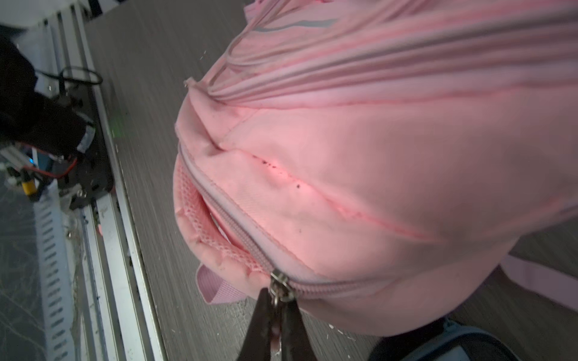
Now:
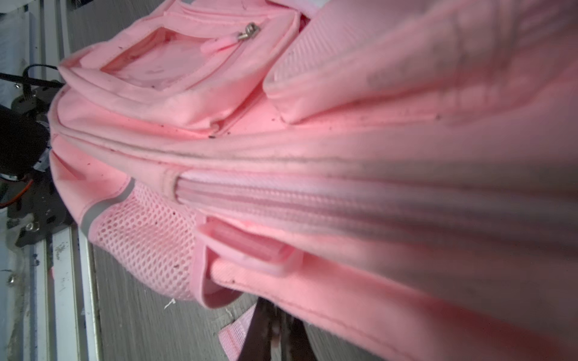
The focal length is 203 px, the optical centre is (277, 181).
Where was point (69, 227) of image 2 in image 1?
[109, 193]
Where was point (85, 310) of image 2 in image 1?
[130, 251]
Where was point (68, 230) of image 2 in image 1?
[108, 196]
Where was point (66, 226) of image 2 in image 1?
[106, 193]
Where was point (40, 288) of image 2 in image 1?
[91, 240]
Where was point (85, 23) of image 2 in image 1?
[101, 31]
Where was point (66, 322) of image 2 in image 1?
[116, 261]
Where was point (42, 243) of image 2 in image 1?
[88, 207]
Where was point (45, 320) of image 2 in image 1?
[99, 262]
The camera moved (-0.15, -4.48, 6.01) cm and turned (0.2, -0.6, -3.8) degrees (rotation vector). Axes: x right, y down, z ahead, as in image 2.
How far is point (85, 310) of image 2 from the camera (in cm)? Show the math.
In image 1: (130, 251)
Lens distortion: small, but non-square pixels can throw off triangulation
Estimated depth ≈ 19.2 cm
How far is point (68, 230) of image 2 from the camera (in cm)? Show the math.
In image 1: (108, 196)
Lens distortion: small
Without the rotation = (108, 196) rotated by (-0.2, 0.6, 3.8) degrees = (111, 186)
Parallax in y = 186 − 230 = -44 px
Pixels from centre = 186 − 181 = 5 px
Depth = (focal length × move down − pixels from centre × move ahead) ÷ parallax = (203 × (-4.48) − 5 × 6.01) ÷ (-44) = (-909.44 − 30.05) ÷ (-44) = -939.49 ÷ (-44) = 21.4 cm
